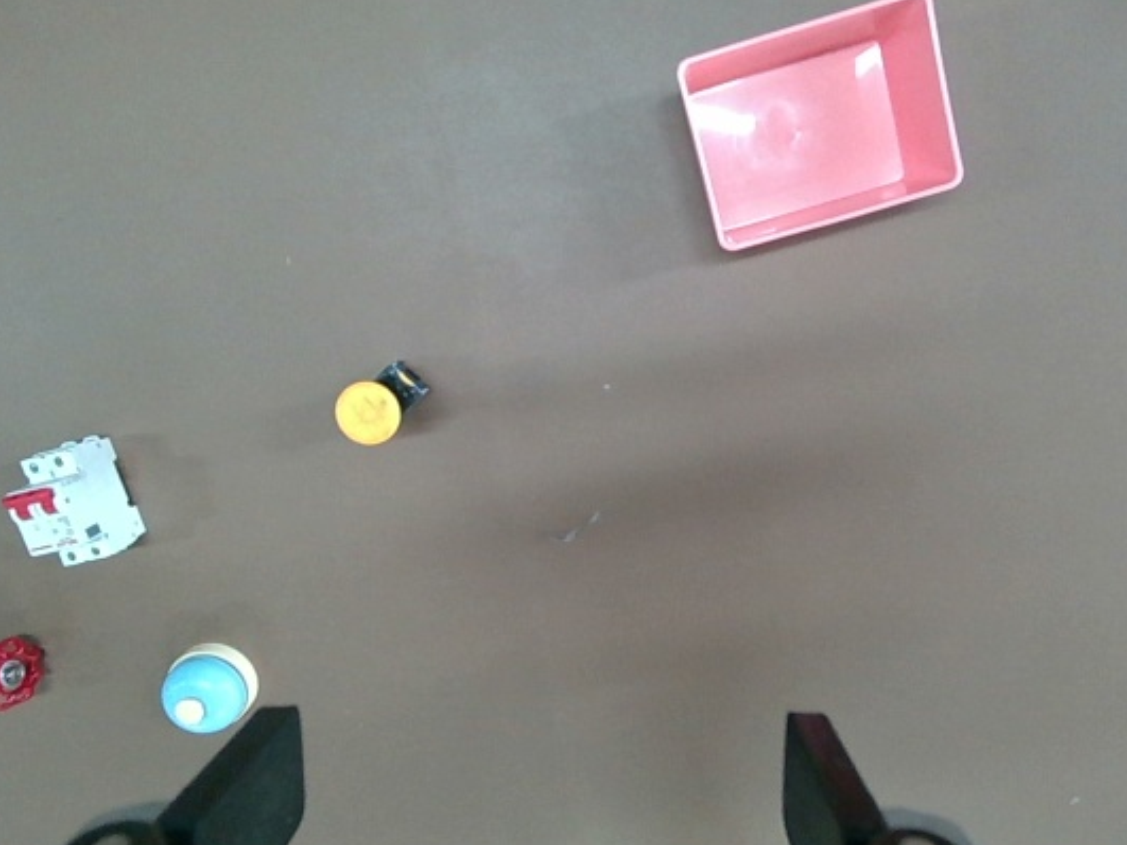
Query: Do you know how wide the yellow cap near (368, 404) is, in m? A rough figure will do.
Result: 0.04 m or so.
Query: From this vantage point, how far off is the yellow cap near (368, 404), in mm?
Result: Close to 494 mm.
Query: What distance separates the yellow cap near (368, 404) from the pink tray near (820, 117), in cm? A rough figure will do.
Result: Best guess: 34 cm.
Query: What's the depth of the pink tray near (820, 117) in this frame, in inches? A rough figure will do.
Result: The camera is 21 in from the pink tray near (820, 117).
